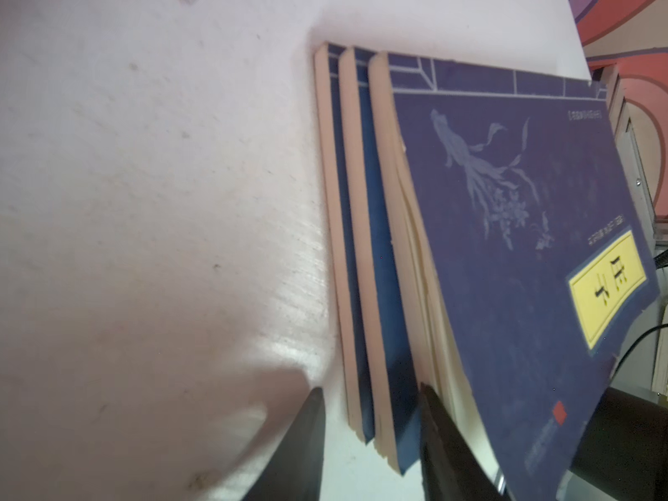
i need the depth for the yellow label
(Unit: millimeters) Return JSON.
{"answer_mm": 163}
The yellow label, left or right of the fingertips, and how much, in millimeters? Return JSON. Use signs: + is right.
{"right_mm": 139}
